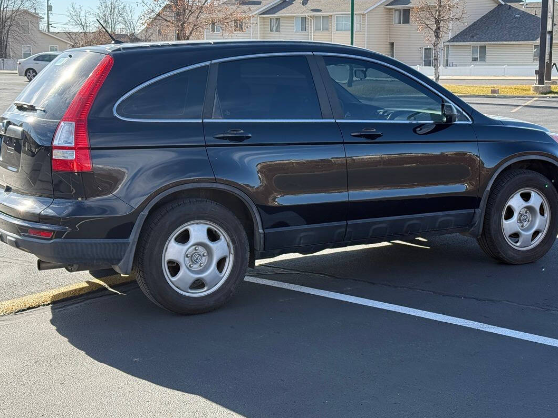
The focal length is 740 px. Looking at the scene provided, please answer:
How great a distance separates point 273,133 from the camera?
5.23 metres

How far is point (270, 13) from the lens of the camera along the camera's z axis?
219ft

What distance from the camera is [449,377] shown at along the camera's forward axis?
13.6ft

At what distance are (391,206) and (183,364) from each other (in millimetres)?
2169

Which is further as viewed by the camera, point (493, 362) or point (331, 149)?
point (331, 149)

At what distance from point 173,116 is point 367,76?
1.65 metres

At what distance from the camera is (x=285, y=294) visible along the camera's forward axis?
570cm

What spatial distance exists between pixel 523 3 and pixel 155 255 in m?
70.6

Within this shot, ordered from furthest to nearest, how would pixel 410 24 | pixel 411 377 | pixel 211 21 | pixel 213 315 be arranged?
pixel 410 24, pixel 211 21, pixel 213 315, pixel 411 377

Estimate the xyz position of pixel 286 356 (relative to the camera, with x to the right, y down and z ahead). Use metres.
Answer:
(0.04, 0.89, 4.49)

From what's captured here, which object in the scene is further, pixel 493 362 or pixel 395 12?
pixel 395 12

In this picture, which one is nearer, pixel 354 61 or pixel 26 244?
pixel 26 244

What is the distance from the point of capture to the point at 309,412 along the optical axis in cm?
376

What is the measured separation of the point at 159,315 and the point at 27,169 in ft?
4.38

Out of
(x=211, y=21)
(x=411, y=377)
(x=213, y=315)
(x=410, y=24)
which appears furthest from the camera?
(x=410, y=24)

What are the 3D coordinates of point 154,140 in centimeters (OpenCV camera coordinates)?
(-81, -45, 488)

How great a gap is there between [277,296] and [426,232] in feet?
4.44

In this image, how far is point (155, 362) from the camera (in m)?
4.40

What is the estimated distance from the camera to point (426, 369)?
4263 mm

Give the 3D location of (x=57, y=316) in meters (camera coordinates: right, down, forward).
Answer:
(-1.54, 0.75, 5.22)

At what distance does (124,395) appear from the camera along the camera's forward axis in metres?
3.97

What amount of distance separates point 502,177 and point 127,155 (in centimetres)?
324

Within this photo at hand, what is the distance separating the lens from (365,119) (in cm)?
565
